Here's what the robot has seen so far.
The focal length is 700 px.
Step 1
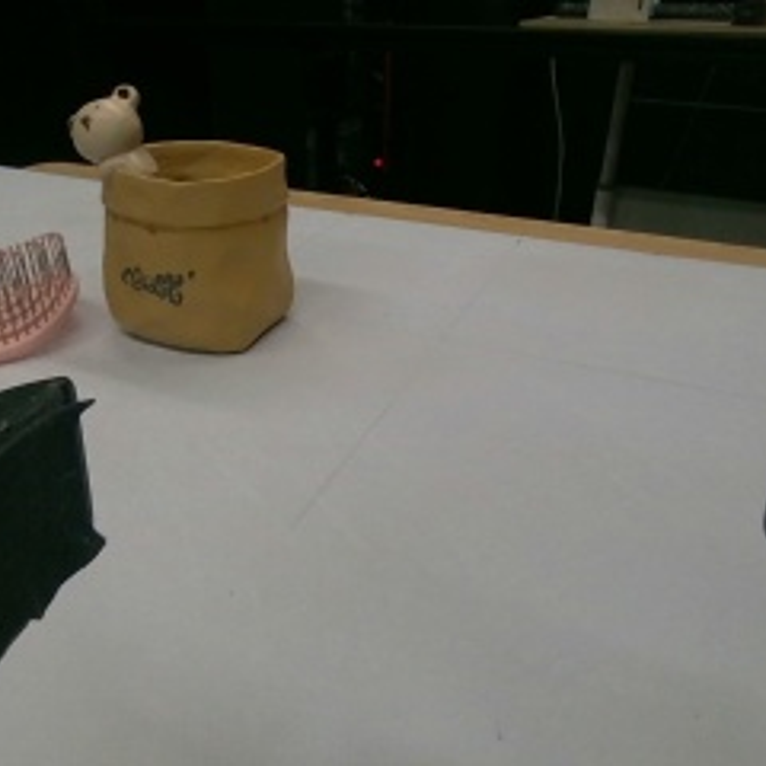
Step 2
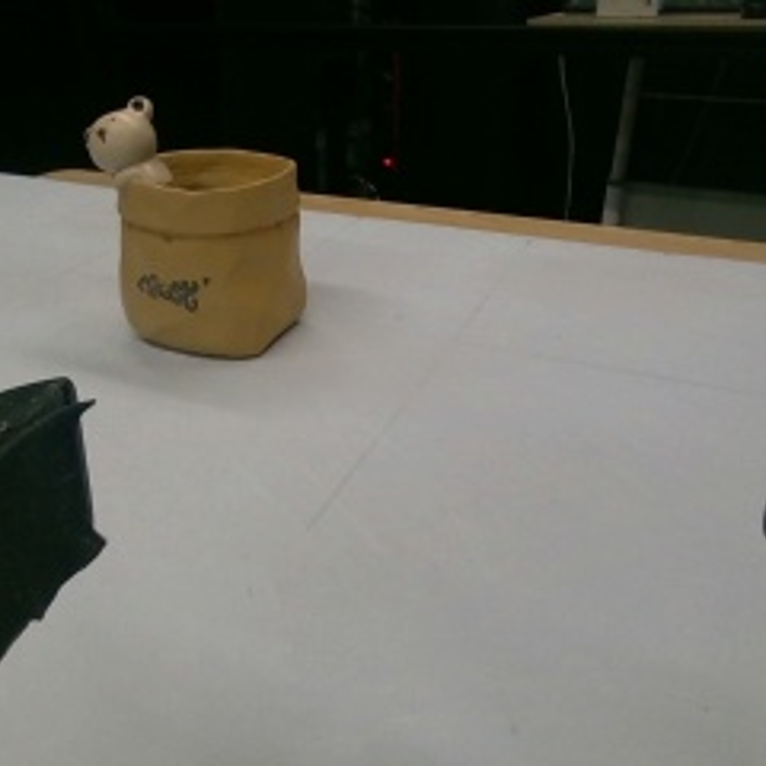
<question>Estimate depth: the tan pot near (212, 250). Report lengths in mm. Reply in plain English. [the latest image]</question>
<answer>From the lens, the tan pot near (212, 250) is about 284 mm away.</answer>
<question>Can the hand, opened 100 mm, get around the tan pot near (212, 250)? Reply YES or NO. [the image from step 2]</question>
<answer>YES.</answer>
